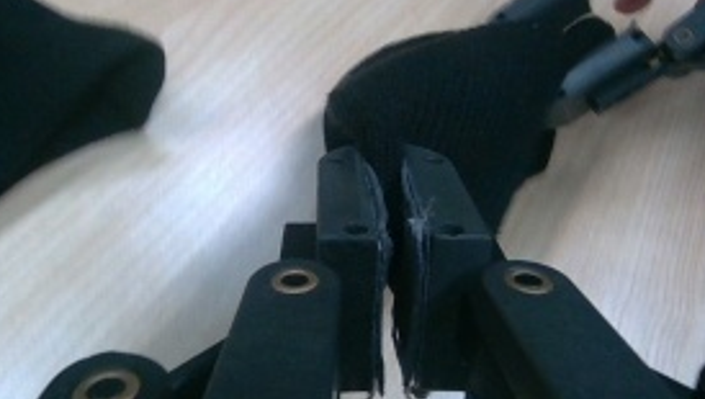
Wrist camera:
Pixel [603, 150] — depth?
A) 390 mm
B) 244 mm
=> B
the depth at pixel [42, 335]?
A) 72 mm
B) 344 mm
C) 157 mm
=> C
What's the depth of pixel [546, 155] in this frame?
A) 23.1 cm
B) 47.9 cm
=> A
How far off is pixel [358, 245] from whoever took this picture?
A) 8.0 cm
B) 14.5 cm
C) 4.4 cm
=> A
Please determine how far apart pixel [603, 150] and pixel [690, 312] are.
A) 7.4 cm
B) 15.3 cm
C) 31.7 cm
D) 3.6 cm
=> A
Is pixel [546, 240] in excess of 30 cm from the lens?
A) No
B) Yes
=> A
